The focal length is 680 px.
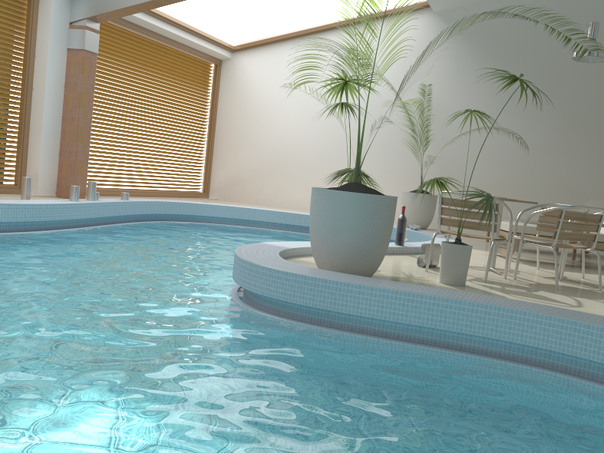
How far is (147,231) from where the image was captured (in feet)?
30.7

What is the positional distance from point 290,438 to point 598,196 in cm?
1107

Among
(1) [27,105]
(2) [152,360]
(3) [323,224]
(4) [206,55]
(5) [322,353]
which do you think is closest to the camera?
(2) [152,360]

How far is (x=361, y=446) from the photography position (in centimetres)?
253

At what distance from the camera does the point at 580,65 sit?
39.9ft

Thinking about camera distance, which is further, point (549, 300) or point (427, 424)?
point (549, 300)

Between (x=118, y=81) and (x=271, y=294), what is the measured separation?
337 inches

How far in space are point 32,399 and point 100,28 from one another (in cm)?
992

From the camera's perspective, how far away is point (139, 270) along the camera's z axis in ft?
19.8

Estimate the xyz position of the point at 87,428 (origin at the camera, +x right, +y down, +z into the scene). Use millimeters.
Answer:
(-768, 721, 2471)

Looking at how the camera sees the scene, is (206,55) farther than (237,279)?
Yes

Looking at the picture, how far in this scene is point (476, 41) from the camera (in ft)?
42.1

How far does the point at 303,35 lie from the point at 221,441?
41.2ft

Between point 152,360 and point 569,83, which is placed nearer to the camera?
point 152,360

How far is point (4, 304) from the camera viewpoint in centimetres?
425

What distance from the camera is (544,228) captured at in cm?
708

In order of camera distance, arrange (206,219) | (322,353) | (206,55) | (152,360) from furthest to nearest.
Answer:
1. (206,55)
2. (206,219)
3. (322,353)
4. (152,360)

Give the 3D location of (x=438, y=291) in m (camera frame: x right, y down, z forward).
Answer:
(0.88, 0.42, 4.35)

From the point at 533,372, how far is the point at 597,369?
0.36 m

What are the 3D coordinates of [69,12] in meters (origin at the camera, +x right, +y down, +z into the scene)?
(-3.39, -3.12, 10.15)

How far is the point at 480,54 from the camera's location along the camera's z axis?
42.1 ft

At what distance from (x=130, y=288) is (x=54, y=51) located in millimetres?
6088

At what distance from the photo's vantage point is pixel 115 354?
342cm
